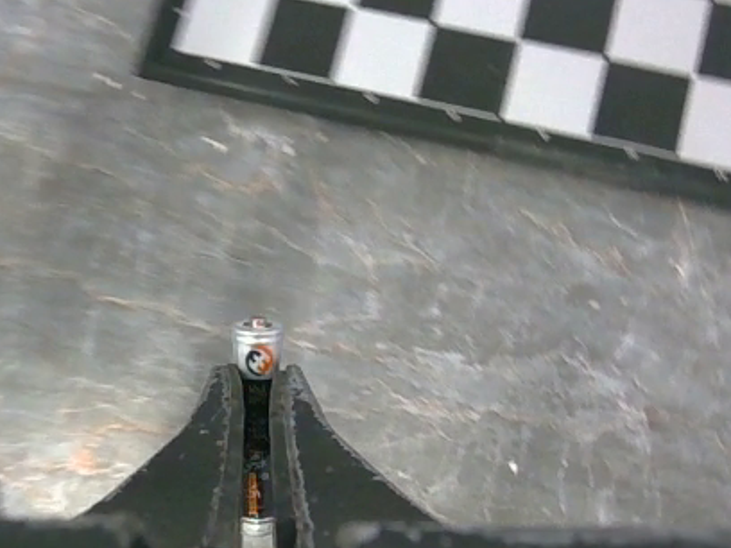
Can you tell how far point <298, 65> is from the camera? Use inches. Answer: 13.2 in.
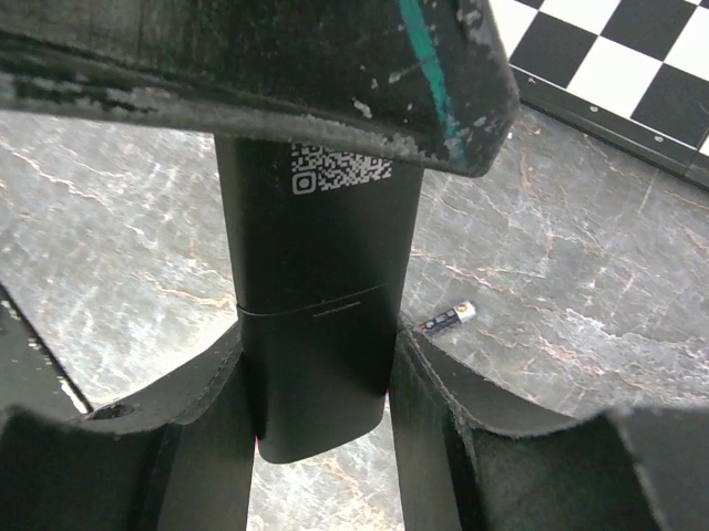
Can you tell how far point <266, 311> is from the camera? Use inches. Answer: 3.8 in.
